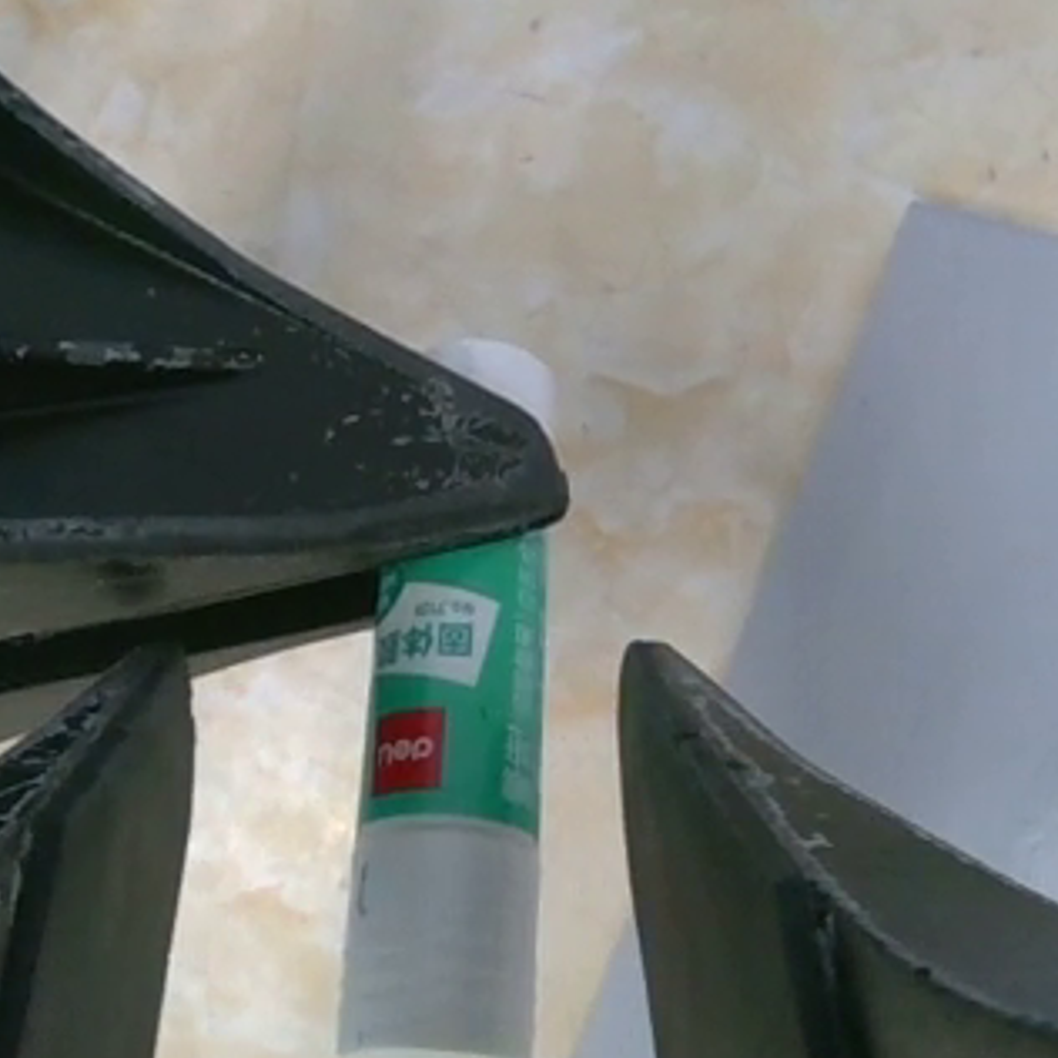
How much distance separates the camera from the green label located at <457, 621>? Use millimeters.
157 millimeters
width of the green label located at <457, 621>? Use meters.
0.018 meters
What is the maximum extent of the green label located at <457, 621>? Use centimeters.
2.8 centimeters
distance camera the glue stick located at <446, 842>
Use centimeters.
14.7 centimeters
